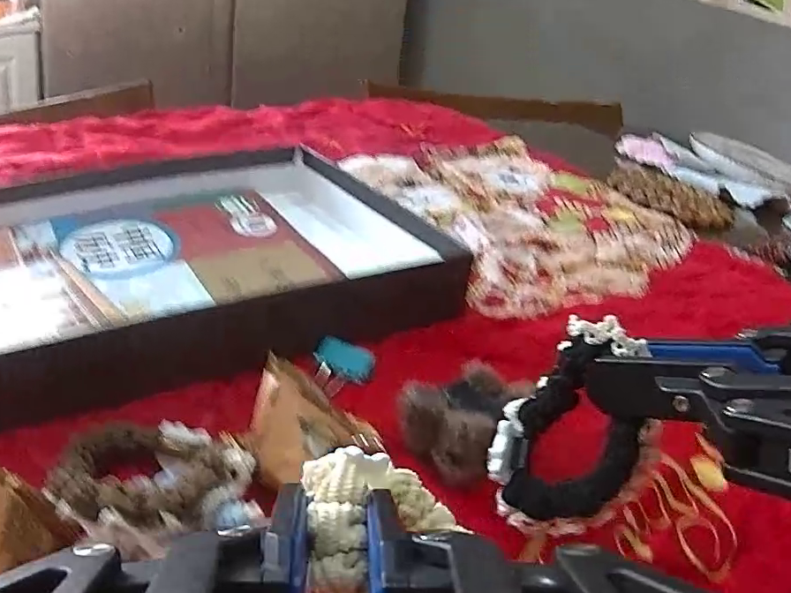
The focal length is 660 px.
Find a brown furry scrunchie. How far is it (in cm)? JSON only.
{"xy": [439, 426], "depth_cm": 25.9}
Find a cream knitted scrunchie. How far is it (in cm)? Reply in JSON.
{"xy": [342, 489], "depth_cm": 13.7}
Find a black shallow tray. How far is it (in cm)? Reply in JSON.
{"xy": [164, 348], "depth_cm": 28.3}
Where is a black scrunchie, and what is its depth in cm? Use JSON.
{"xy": [563, 453], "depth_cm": 27.8}
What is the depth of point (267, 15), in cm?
143.8
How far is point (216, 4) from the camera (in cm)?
137.5
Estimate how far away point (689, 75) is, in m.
0.96
